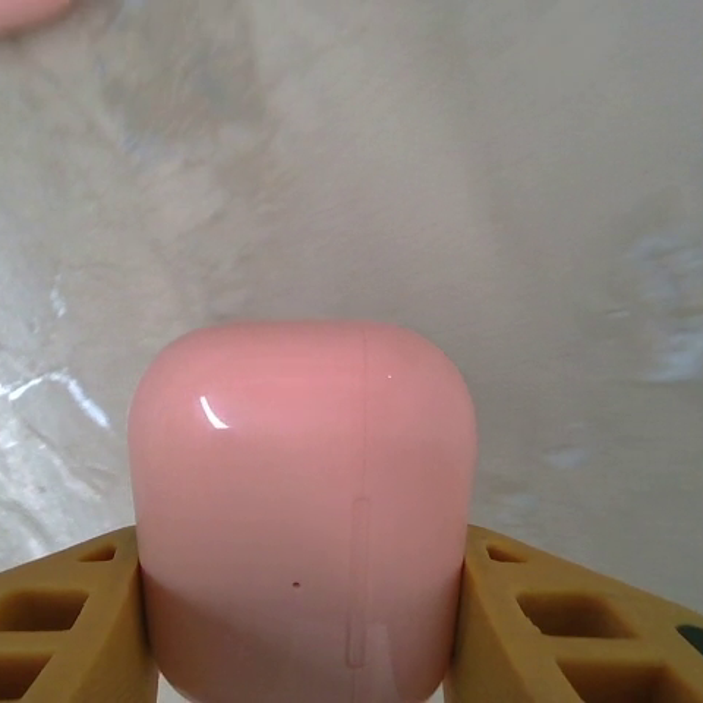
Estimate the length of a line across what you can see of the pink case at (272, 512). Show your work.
Actual size ≈ 4.1 cm
Endpoints: (136, 512), (466, 512)
Apparent size = 466 − 136 = 330 px
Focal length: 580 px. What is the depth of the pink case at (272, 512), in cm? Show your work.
Depth = focal length × actual size ÷ apparent size = 580 × 4.1 ÷ 330 = 7.2 cm
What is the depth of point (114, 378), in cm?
15.1
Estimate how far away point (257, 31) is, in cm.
15.2
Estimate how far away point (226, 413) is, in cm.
6.6
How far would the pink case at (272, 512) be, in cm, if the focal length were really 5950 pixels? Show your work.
Depth = focal length × actual size ÷ apparent size = 5950 × 4.1 ÷ 330 = 73.9 cm
